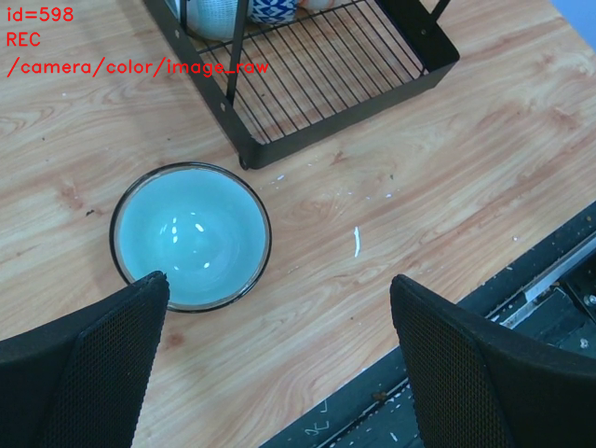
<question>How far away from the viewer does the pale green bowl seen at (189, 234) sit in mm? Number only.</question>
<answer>352</answer>
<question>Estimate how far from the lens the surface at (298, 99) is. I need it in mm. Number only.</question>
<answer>480</answer>
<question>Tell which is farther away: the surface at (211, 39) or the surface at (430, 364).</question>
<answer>surface at (211, 39)</answer>
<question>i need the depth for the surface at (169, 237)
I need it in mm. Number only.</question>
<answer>343</answer>
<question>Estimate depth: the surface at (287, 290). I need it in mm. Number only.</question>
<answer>396</answer>
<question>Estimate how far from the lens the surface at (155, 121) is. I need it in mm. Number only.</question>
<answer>424</answer>
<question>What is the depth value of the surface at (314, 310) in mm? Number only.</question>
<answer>395</answer>
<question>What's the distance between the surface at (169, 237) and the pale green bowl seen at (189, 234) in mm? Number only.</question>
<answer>18</answer>
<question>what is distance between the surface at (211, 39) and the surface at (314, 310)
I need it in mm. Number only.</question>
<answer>316</answer>
